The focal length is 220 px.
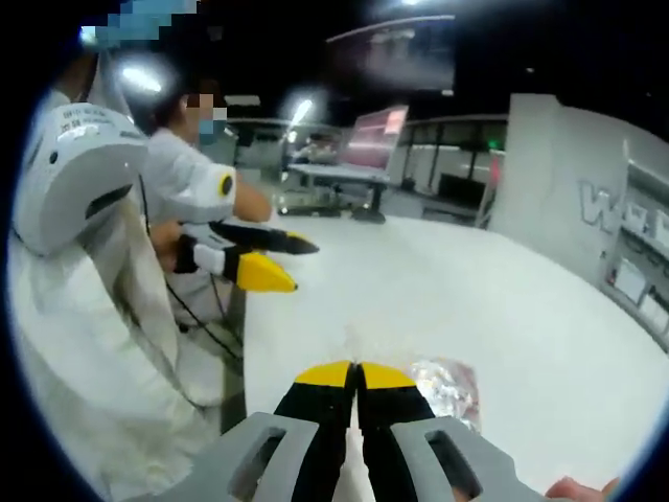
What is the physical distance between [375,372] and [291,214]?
0.516 m

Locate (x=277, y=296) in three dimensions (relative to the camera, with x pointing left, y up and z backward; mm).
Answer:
(76, -40, -230)

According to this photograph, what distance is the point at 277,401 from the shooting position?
0.120m

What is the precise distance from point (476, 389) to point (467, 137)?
414.2 centimetres

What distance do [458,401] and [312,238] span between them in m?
0.358

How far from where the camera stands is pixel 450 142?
3.352 metres

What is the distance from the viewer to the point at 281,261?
307mm

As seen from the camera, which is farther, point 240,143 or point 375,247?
point 240,143

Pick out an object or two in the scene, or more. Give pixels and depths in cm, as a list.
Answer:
- bag [450, 384]: 13.0 cm

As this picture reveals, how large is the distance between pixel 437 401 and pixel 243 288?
0.175 meters

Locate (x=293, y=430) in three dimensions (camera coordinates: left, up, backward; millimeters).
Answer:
(16, -49, -48)

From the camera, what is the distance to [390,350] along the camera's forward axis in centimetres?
18.3

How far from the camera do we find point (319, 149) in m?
4.037

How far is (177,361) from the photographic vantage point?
0.723ft

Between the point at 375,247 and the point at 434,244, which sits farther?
the point at 434,244

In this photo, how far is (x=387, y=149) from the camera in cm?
62.3

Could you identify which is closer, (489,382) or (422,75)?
(489,382)

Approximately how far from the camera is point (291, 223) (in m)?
0.494
